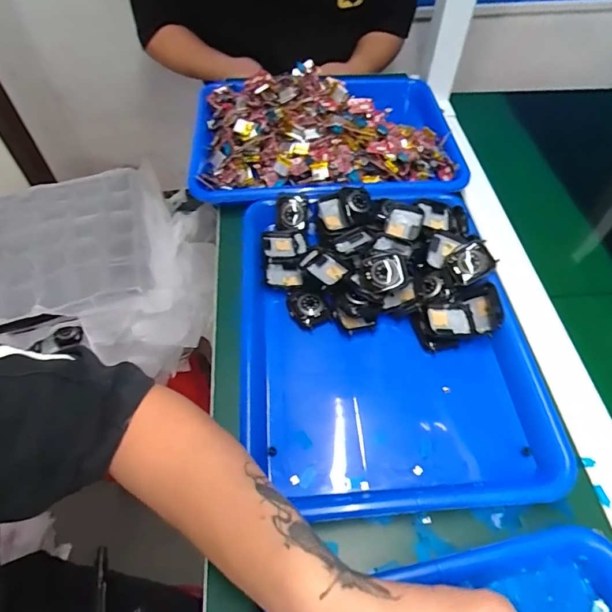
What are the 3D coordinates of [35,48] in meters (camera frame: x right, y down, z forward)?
(-0.698, -0.665, 1.126)

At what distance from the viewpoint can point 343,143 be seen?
50.9 cm

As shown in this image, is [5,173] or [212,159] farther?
[5,173]

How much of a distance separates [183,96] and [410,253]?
1.017 m

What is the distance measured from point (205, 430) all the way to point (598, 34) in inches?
53.50

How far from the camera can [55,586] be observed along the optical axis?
0.457 metres

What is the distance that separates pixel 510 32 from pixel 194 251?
0.964m

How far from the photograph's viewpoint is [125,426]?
0.310m

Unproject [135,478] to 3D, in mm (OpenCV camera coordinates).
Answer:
(-118, 120, 303)

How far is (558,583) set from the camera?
298mm

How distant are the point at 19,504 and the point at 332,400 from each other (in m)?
0.251

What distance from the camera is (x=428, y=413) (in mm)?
376

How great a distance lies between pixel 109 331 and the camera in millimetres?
617

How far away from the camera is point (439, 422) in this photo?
0.371 m

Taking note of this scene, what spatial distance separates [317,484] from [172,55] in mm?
832

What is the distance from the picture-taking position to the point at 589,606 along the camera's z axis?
0.292 metres

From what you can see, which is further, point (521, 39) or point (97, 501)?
point (521, 39)

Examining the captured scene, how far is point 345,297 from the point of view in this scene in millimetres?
419

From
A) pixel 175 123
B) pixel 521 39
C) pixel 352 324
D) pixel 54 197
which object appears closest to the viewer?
pixel 352 324

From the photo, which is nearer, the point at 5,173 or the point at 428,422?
the point at 428,422

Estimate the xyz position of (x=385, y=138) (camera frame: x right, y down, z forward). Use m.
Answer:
(0.093, -0.196, 0.511)

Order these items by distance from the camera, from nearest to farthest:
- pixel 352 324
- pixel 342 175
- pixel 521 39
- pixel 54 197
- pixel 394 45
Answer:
pixel 352 324 → pixel 342 175 → pixel 54 197 → pixel 394 45 → pixel 521 39

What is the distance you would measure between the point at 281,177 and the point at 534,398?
355mm
